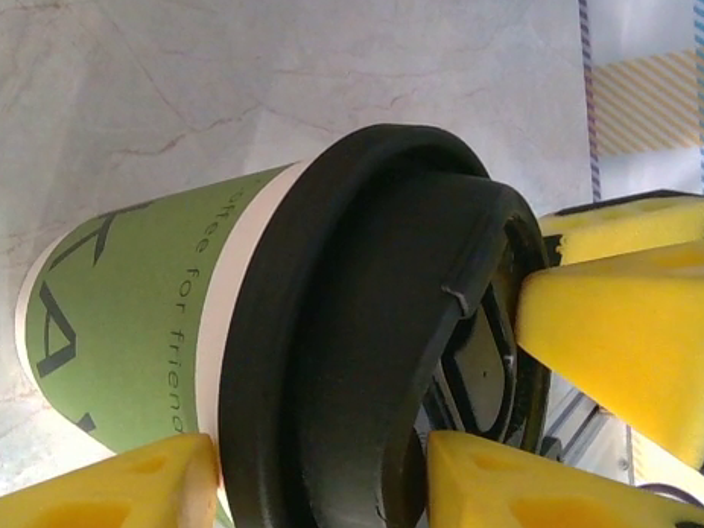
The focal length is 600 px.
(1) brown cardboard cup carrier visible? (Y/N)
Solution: N
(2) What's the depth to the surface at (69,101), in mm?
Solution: The surface at (69,101) sits about 168 millimeters away.
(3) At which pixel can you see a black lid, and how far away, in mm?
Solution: (350,327), 83 millimeters
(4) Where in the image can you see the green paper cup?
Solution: (137,312)
